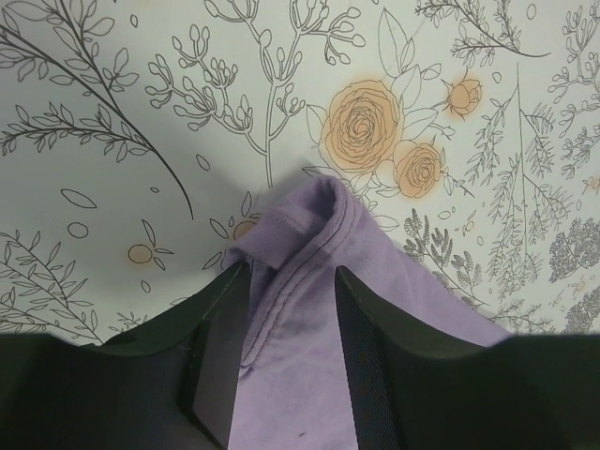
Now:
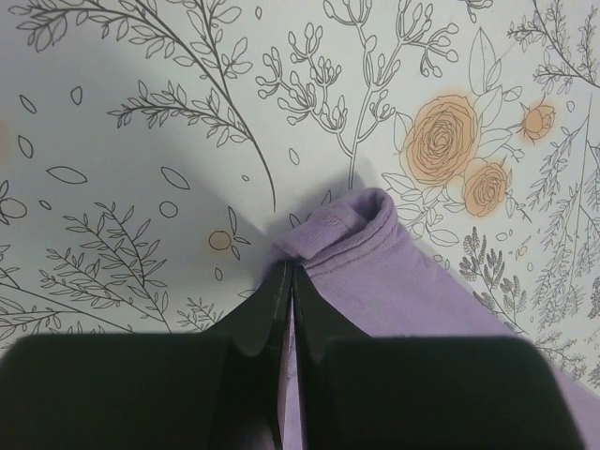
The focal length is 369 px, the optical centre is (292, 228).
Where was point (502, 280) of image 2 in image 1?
[453, 257]
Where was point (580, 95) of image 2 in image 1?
[506, 65]
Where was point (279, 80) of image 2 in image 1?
[171, 87]
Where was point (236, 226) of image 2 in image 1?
[155, 238]
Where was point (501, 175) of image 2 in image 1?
[433, 155]
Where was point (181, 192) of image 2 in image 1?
[88, 212]
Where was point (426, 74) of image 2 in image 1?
[332, 62]
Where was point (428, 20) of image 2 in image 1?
[325, 6]
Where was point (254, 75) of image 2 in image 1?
[143, 85]
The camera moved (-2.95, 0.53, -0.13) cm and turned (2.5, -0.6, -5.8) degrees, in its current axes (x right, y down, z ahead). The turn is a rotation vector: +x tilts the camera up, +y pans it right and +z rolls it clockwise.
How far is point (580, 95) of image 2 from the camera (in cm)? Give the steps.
In image 1: (506, 65)
Lens distortion: small
Without the rotation = (506, 65) rotated by (-2.5, 0.6, 5.8) degrees = (522, 105)
Shift in x = 522 − 580 = -58 px
Pixels from centre = 522 − 292 = 230 px
Depth = (focal length × move right − pixels from centre × move ahead) / shift = (369 × (-2.95) − 230 × (-0.13)) / (-58) = (-1088.55 − (-29.9)) / (-58) = -1058.65 / (-58) = 18.3 cm
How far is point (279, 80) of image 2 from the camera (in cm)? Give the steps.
In image 1: (171, 87)
Lens distortion: small
Without the rotation = (171, 87) rotated by (-2.5, 0.6, 5.8) degrees = (191, 95)
Shift in x = 191 − 279 = -88 px
Pixels from centre = 191 − 292 = -101 px
Depth = (focal length × move right − pixels from centre × move ahead) / shift = (369 × (-2.95) − (-101) × (-0.13)) / (-88) = (-1088.55 − 13.13) / (-88) = -1101.68 / (-88) = 12.5 cm
